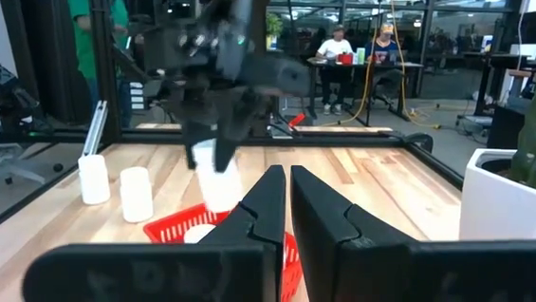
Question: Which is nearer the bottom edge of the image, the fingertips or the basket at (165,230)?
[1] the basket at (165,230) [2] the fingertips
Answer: [1]

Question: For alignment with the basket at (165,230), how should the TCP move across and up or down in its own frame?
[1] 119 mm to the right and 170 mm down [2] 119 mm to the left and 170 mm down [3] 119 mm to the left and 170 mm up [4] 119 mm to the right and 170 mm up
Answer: [2]

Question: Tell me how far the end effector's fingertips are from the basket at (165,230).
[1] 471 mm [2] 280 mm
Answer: [2]

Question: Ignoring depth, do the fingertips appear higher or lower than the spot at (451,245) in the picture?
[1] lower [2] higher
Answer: [2]

